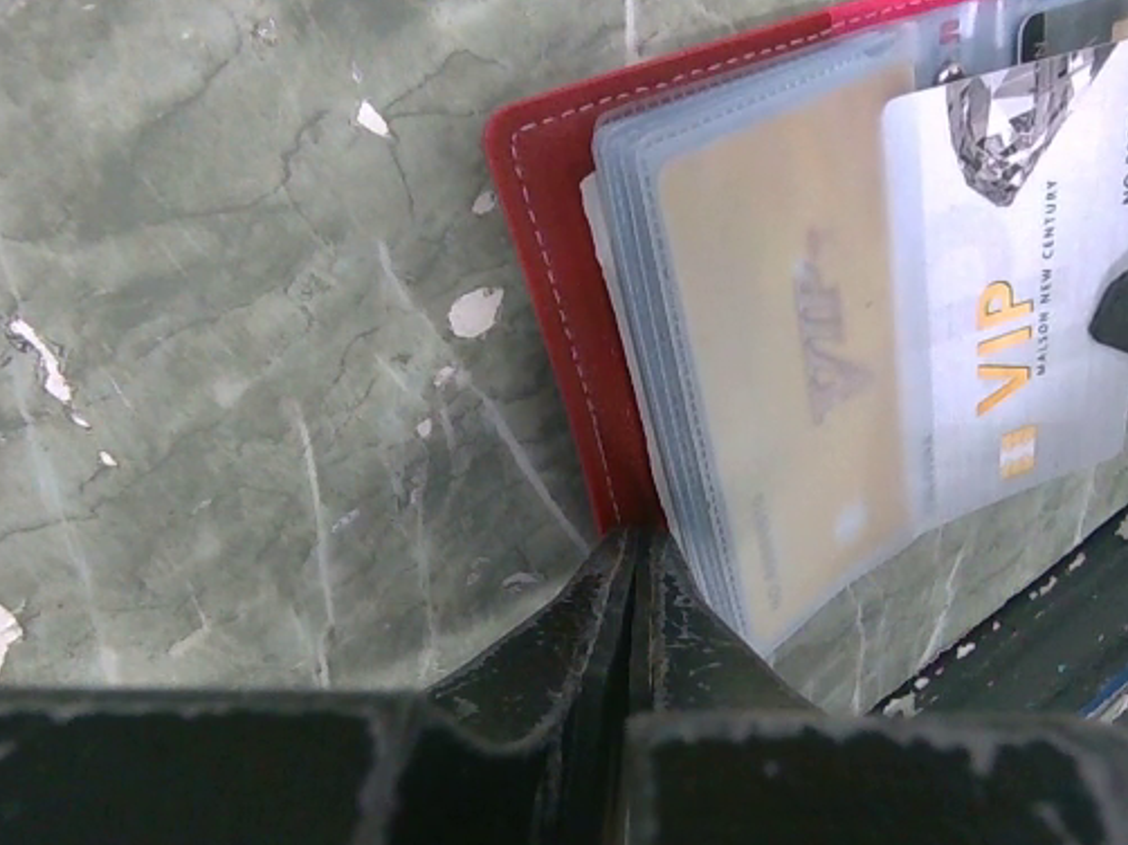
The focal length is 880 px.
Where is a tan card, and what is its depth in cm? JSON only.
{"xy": [776, 223], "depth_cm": 12.9}
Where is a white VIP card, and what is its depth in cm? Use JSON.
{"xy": [1021, 167], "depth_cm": 14.7}
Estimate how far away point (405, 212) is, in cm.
11.7
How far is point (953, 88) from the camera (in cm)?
13.7
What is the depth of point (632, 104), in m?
0.119
